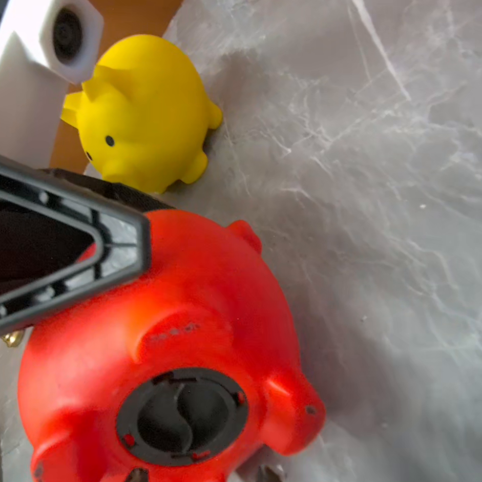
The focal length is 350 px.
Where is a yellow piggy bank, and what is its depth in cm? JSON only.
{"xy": [146, 112], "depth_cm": 24.4}
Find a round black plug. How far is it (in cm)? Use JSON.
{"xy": [181, 417], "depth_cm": 11.2}
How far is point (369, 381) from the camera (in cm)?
13.7
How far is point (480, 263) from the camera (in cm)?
12.6
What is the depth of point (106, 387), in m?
0.102
